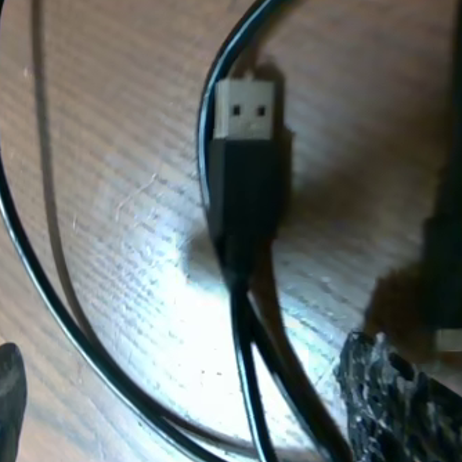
width of the flat USB plug: 0.016 metres
the flat USB plug longest dimension: 0.046 metres
lens-to-flat USB plug distance: 0.100 metres
